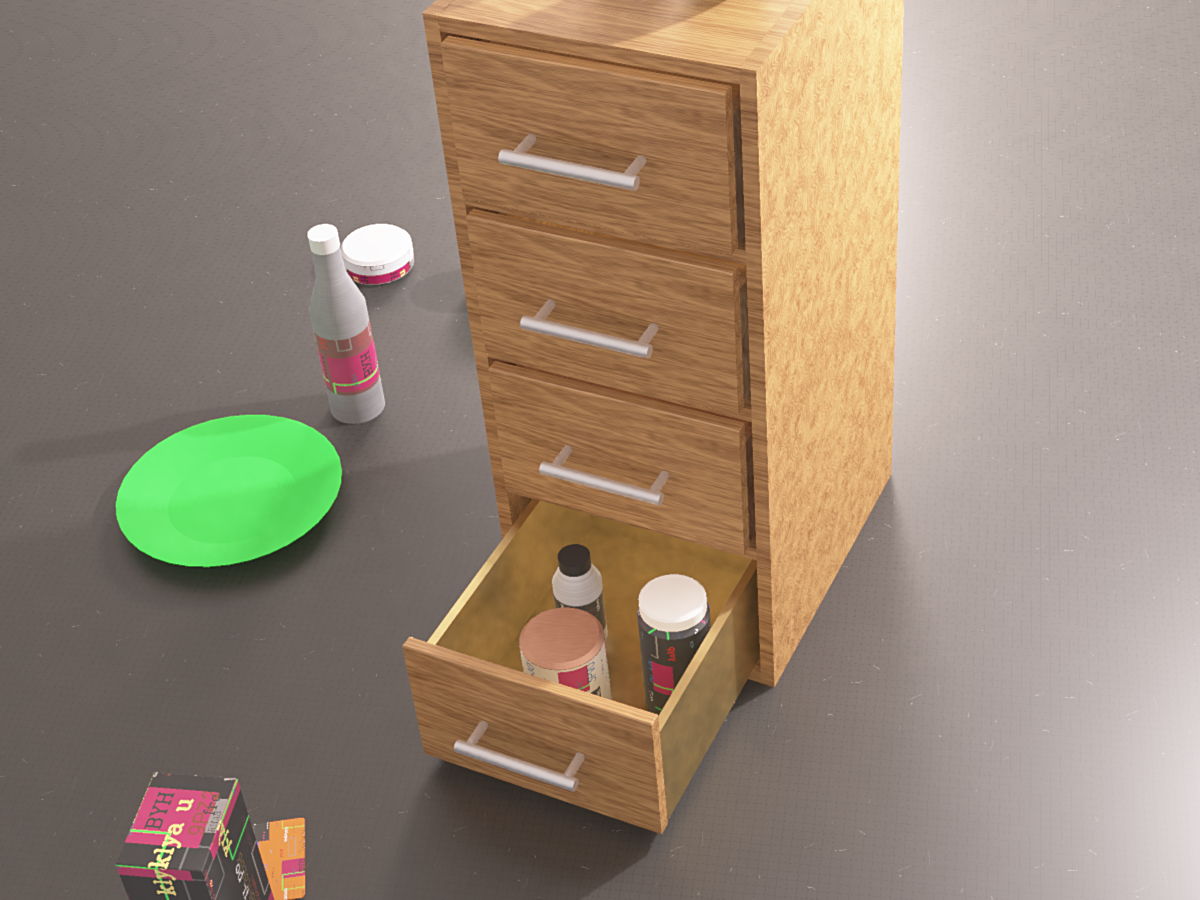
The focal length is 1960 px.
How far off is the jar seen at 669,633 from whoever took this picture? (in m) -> 1.67 m
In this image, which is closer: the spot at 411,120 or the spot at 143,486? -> The spot at 143,486
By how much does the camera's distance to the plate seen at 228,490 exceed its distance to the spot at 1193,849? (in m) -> 0.44 m
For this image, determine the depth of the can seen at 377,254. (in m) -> 2.31 m
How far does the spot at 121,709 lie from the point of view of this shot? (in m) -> 1.84 m
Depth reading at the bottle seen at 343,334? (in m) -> 2.05 m
